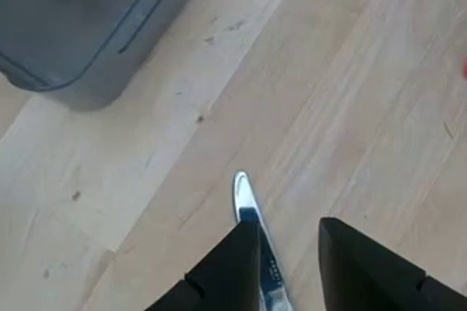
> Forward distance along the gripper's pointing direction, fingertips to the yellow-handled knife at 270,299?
About 0.122 meters
